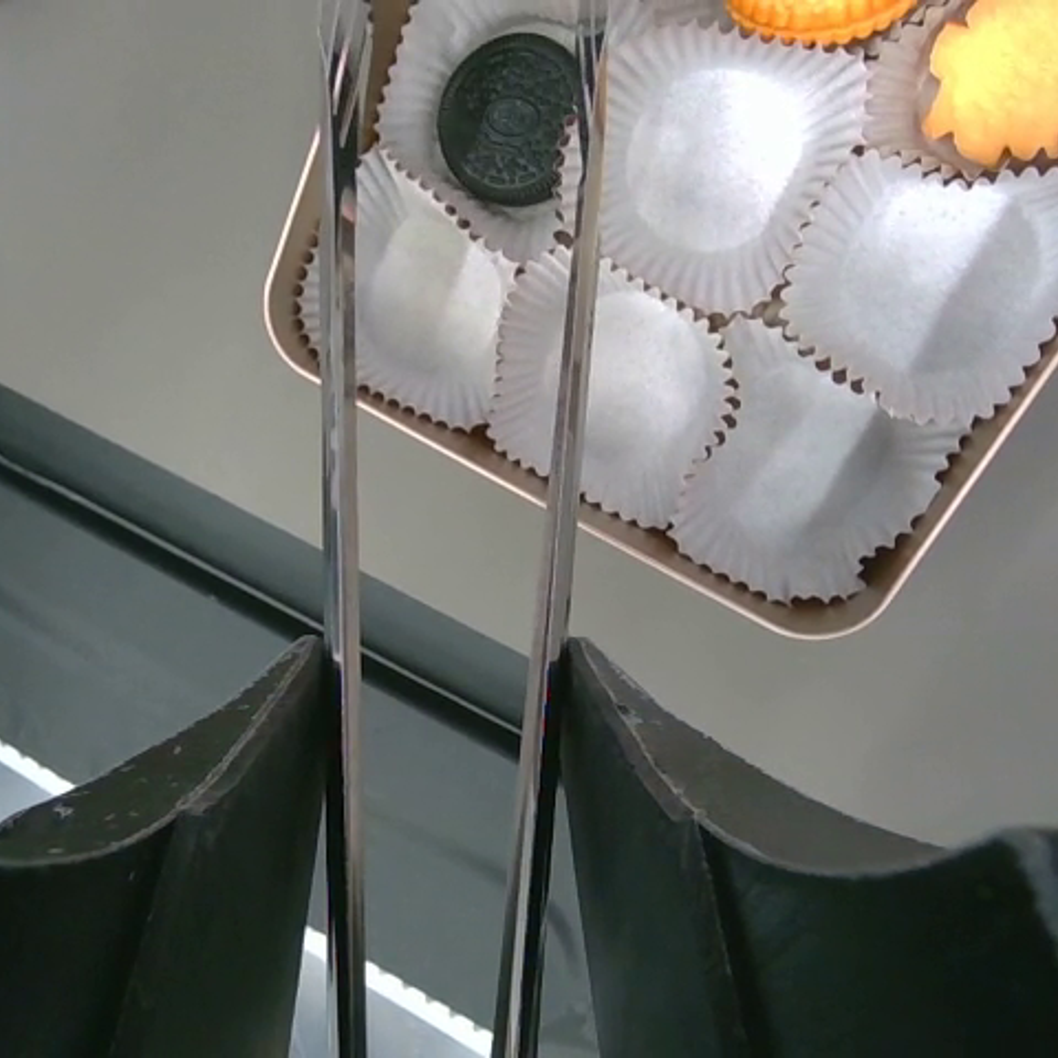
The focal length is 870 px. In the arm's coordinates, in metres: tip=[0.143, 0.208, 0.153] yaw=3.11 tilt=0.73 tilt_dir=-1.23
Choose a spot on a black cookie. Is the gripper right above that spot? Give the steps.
Black cookie: at (510, 91)
Going straight down, the gripper lands at: (589, 511)
Offset right in the picture ≈ -0.023 m
Offset up in the picture ≈ 0.124 m
Picture right, in the arm's axes = (cos(yaw), sin(yaw)) = (cos(3.11), sin(3.11)) = (-1.000, 0.032)
Picture up, in the arm's axes = (-sin(yaw), cos(yaw)) = (-0.032, -1.000)
Move = offset right × picture right + offset up × picture up = -0.023 × (-1.000, 0.032) + 0.124 × (-0.032, -1.000) = (0.019, -0.125) m
Target = tip + move = (0.143, 0.208) + (0.019, -0.125) = (0.162, 0.083) m
Distance to move = √(0.019² + (-0.125)²) = 0.126 m
Lined up (within 0.02 m)? 0.126 ≥ 0.02, so no
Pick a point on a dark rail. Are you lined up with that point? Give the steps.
Dark rail: at (29, 441)
Going straight down, the gripper lands at: (589, 511)
Offset right in the picture ≈ -0.235 m
Offset up in the picture ≈ 0.015 m
Picture right, in the arm's axes = (cos(yaw), sin(yaw)) = (cos(3.11), sin(3.11)) = (-1.000, 0.032)
Picture up, in the arm's axes = (-sin(yaw), cos(yaw)) = (-0.032, -1.000)
Move = offset right × picture right + offset up × picture up = -0.235 × (-1.000, 0.032) + 0.015 × (-0.032, -1.000) = (0.235, -0.023) m
Target = tip + move = (0.143, 0.208) + (0.235, -0.023) = (0.378, 0.185) m
Distance to move = √(0.235² + (-0.023)²) = 0.236 m
Lined up (within 0.02 m)? 0.236 ≥ 0.02, so no
